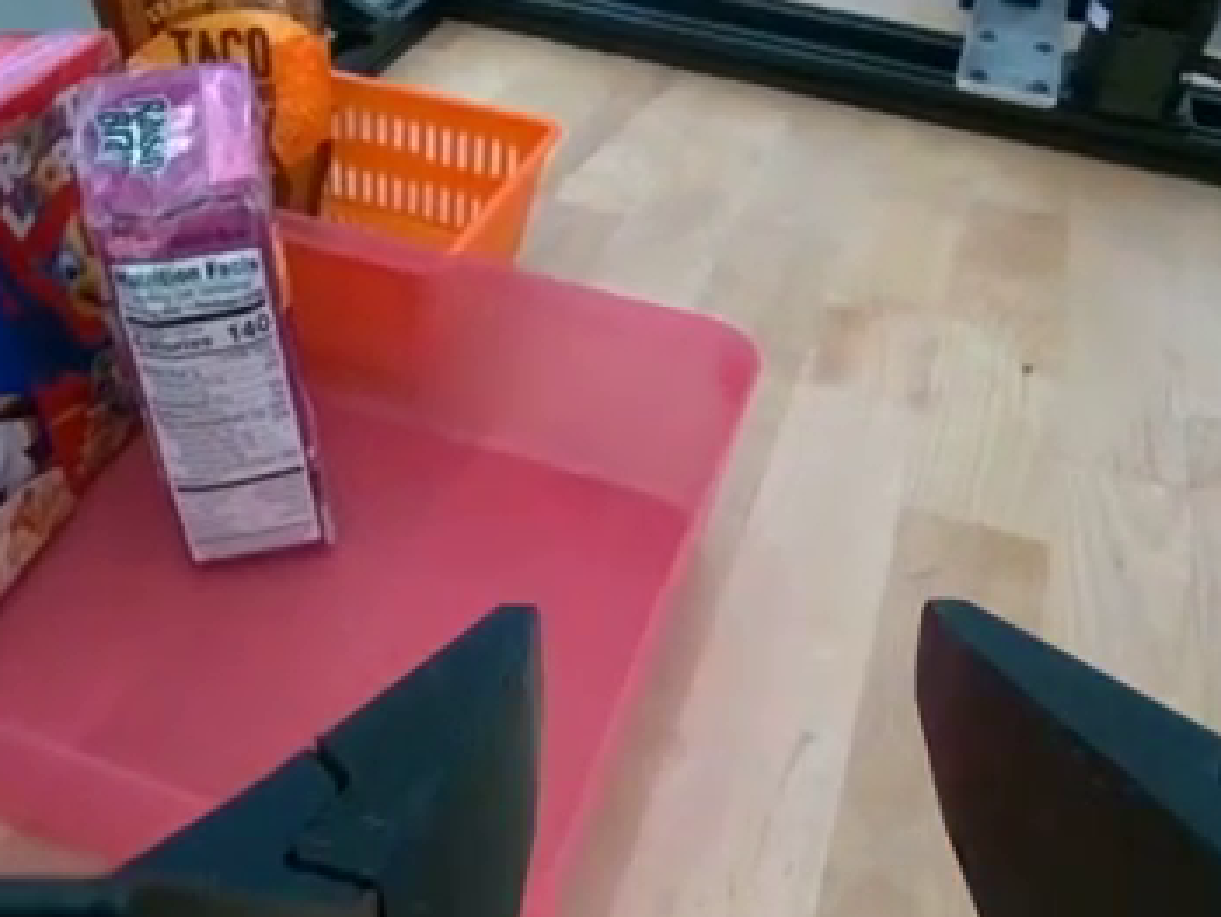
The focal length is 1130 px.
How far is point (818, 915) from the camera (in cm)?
26.8
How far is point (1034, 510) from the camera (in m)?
0.38
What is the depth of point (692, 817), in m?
0.28
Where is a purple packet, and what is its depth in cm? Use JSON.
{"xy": [172, 169], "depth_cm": 25.8}
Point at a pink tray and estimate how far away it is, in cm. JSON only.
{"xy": [528, 420], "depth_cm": 37.1}
